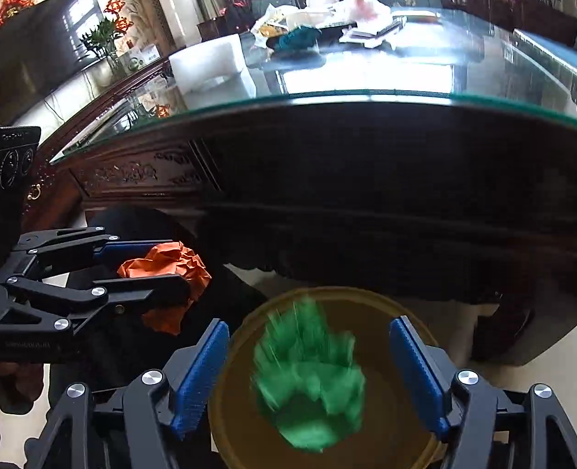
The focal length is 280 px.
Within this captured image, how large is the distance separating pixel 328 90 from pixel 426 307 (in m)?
0.525

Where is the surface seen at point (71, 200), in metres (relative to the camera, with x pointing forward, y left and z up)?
(1.364, 1.354, 0.230)

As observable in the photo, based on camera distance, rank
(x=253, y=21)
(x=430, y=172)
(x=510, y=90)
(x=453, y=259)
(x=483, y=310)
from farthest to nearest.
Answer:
(x=253, y=21) > (x=483, y=310) > (x=453, y=259) > (x=430, y=172) > (x=510, y=90)

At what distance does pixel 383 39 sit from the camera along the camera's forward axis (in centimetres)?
27.1

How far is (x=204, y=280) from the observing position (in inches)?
5.95

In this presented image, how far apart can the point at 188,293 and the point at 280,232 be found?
0.719 ft

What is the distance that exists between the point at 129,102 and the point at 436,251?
59.4 cm

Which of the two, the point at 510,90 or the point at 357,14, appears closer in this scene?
the point at 510,90

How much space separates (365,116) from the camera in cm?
19.5

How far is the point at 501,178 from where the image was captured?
0.192 metres

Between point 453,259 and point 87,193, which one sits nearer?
point 453,259

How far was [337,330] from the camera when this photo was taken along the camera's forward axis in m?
0.410

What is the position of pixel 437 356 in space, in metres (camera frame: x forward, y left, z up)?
(0.081, -0.051, -0.042)

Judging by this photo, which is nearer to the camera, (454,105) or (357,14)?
(454,105)

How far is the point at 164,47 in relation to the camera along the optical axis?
7.015 feet

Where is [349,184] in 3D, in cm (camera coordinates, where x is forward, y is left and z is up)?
(27.1, -6.0, 5.0)

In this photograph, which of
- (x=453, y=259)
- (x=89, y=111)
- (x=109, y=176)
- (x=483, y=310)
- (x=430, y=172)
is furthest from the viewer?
(x=89, y=111)

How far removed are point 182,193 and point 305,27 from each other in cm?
29.0

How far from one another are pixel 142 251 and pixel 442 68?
0.285m

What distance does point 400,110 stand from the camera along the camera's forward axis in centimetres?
17.8

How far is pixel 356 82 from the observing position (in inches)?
7.69

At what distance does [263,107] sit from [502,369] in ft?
1.985

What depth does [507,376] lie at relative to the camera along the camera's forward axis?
38.1 centimetres
